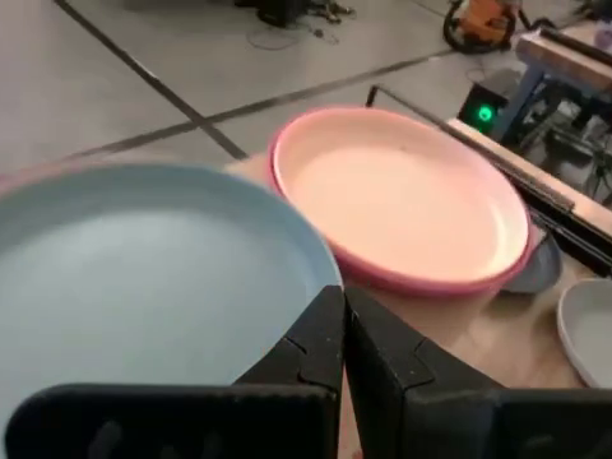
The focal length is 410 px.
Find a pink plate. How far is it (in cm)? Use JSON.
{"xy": [415, 209], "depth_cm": 30.2}
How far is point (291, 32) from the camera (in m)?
3.210
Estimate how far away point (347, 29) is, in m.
3.480
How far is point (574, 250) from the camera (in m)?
0.569
